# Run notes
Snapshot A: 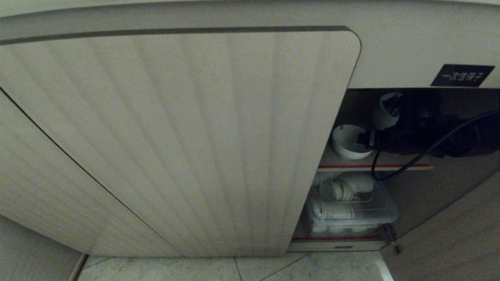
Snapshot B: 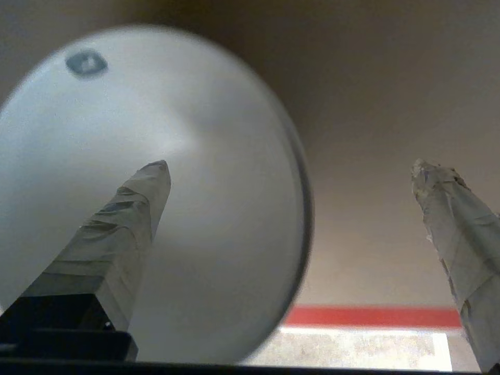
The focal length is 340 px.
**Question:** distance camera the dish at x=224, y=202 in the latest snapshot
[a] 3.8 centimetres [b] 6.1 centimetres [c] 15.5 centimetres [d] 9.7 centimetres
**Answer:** [c] 15.5 centimetres

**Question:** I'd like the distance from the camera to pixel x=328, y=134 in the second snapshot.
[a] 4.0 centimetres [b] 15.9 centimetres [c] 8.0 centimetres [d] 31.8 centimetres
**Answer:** [b] 15.9 centimetres

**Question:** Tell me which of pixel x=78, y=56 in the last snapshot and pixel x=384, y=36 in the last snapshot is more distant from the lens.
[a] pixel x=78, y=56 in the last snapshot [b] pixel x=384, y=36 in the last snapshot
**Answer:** [b] pixel x=384, y=36 in the last snapshot

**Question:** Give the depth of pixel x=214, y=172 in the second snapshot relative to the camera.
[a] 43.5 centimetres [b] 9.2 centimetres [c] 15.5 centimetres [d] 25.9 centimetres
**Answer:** [c] 15.5 centimetres

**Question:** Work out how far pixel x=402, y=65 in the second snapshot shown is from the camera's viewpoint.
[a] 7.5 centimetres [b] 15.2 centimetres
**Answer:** [b] 15.2 centimetres

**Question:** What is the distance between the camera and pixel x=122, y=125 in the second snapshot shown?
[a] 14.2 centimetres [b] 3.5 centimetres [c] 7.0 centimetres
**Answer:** [a] 14.2 centimetres

